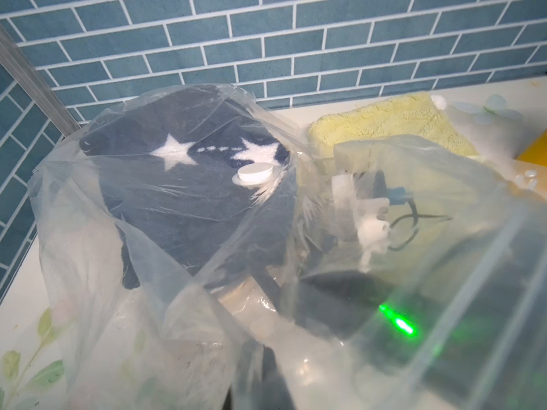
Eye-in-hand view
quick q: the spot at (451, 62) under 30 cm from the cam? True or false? false
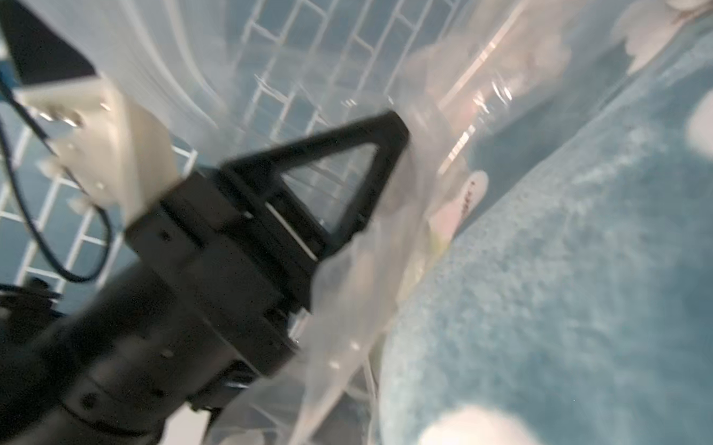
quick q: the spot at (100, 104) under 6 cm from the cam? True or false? false
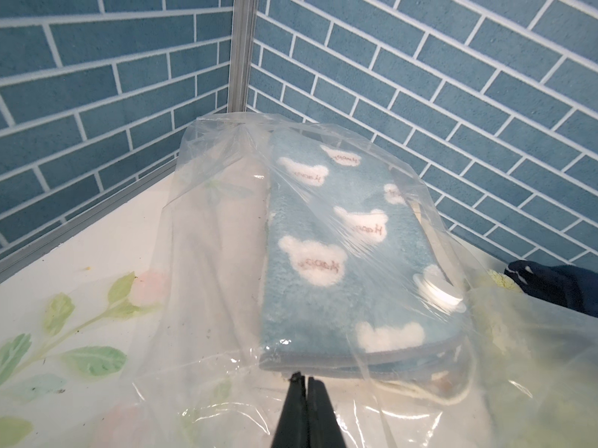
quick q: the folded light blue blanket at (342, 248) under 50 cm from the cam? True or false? true
